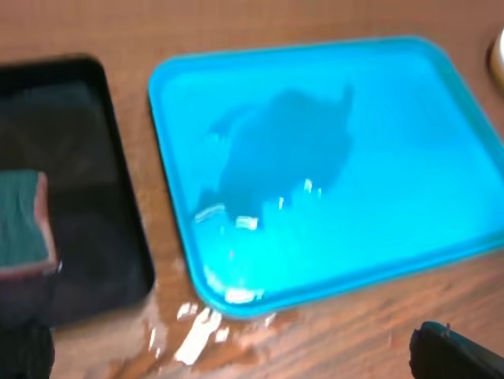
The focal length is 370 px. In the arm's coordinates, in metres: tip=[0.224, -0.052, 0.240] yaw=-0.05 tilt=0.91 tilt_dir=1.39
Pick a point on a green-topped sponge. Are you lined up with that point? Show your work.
Green-topped sponge: at (16, 224)
Spot straight below the gripper: (183, 368)
Error right in the picture: about -0.153 m
Error up in the picture: about 0.110 m
Picture right, in the arm's axes = (cos(yaw), sin(yaw)) = (cos(-0.05), sin(-0.05)) = (0.999, -0.050)
Picture up, in the arm's axes = (-sin(yaw), cos(yaw)) = (0.050, 0.999)
Move = error right * picture right + error up * picture up = -0.153 * (0.999, -0.050) + 0.110 * (0.050, 0.999) = (-0.147, 0.118) m
Target = tip + move = (0.224, -0.052) + (-0.147, 0.118) = (0.077, 0.066) m
Length of the move = sqrt((-0.147)^2 + 0.118^2) = 0.189 m
Lined up (within 0.02 m)? 0.189 >= 0.02, so no
